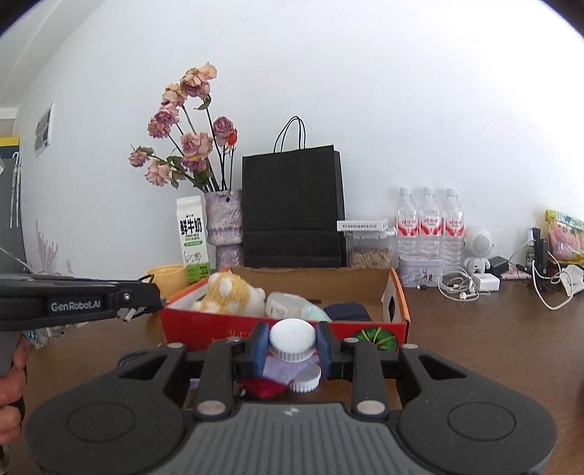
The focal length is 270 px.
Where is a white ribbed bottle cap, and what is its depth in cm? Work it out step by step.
Pixel: (292, 337)
Edge pixels: (292, 318), (292, 361)
Span in pixels = 361 − 318 = 43 px
True span ≈ 2.1 cm
Depth = focal length × true span ÷ span in pixels = 270 × 2.1 ÷ 43 = 13.2 cm
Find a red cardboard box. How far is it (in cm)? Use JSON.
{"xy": [376, 289], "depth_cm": 49.3}
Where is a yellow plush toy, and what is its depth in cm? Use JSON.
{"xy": [230, 296], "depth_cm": 37.3}
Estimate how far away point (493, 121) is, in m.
0.522
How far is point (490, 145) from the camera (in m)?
0.546
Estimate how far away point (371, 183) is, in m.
0.685
